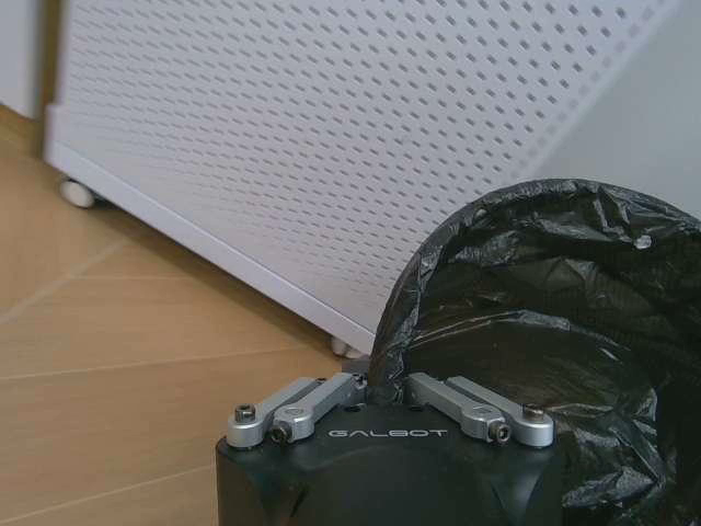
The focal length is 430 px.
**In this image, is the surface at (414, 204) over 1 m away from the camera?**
No

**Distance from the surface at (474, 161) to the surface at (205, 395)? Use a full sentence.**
Going straight from the surface at (205, 395) to the surface at (474, 161) covers 0.431 m.

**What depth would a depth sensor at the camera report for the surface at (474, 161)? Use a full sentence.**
The photo places the surface at (474, 161) at a depth of 0.466 m.

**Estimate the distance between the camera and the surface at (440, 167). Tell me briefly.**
The surface at (440, 167) is at a depth of 0.478 m.

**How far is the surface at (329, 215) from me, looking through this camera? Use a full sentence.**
Relative to the camera, the surface at (329, 215) sits at a depth of 0.544 m.

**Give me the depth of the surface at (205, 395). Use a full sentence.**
From the look of it, the surface at (205, 395) is 0.548 m from the camera.

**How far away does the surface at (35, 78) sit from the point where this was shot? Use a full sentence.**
In camera coordinates, the surface at (35, 78) has a depth of 0.616 m.

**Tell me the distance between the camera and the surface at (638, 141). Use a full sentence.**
From the lens, the surface at (638, 141) is about 0.601 m away.

